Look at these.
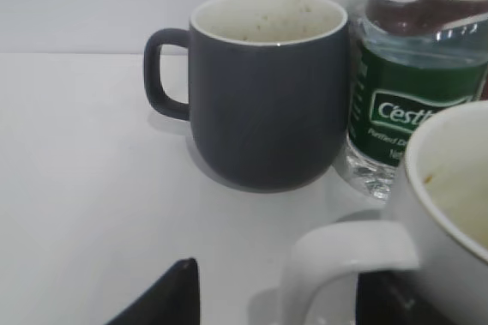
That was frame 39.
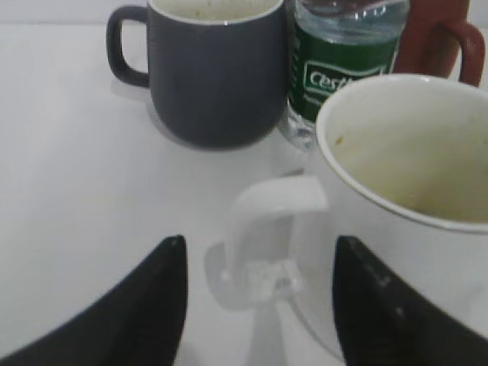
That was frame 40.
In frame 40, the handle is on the right.
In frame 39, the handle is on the left.
